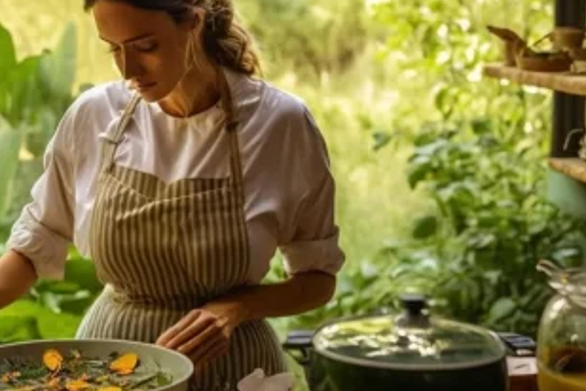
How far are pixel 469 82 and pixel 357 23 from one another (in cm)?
477

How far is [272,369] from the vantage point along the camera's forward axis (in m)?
2.88

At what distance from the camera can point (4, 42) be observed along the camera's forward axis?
5.04m

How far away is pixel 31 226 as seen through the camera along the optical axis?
9.70ft

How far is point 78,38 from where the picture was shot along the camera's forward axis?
5.75m

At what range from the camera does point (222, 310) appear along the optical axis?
2657 millimetres

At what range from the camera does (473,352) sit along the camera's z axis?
2.14m

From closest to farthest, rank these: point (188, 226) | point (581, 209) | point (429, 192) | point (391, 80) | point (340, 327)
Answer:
point (340, 327), point (188, 226), point (581, 209), point (429, 192), point (391, 80)

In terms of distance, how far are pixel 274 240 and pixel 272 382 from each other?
49cm

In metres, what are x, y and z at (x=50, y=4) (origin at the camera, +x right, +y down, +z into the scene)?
(-1.12, -0.88, 5.99)

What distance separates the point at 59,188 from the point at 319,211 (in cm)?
61

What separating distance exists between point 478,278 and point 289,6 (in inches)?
245

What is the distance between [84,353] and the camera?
98.0 inches

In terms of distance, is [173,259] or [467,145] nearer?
[173,259]

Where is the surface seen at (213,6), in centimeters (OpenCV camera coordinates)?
(-17, -41, 286)

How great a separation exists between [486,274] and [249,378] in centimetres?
215

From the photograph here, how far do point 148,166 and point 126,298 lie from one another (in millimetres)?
300

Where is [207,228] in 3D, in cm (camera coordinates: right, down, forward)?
(-18, 7, 277)

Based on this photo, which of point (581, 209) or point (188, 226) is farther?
point (581, 209)

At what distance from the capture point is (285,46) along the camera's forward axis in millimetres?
10466

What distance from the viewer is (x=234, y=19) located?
294 centimetres

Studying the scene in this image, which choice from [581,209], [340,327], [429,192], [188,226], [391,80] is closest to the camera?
[340,327]

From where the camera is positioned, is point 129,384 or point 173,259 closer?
point 129,384
